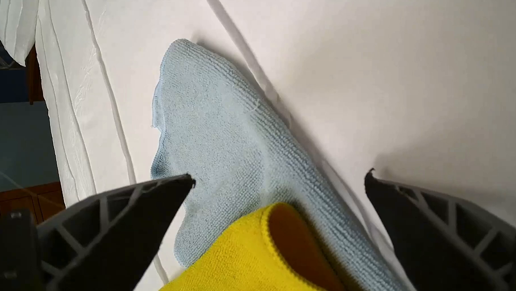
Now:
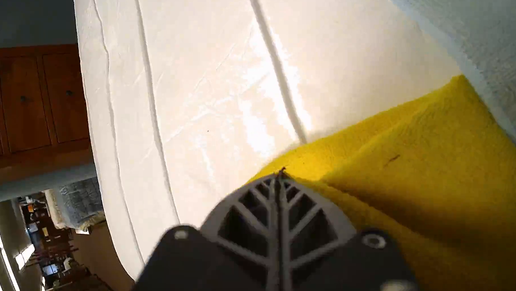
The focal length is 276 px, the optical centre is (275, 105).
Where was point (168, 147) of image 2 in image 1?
hidden
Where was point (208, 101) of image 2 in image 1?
hidden
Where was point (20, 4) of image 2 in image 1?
[12, 146]
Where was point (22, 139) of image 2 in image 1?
hidden
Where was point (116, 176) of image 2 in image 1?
out of view
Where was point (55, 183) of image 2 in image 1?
out of view
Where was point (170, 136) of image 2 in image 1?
hidden
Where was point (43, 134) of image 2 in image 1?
hidden
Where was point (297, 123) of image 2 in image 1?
[162, 270]
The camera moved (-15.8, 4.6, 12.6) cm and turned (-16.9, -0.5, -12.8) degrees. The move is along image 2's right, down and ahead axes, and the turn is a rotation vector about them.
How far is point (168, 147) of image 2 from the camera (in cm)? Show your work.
Same point in image 1: hidden, so can't triangulate
Estimated depth ≈ 30.9 cm
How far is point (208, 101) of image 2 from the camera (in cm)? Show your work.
Same point in image 1: hidden, so can't triangulate
Estimated depth ≈ 24.9 cm
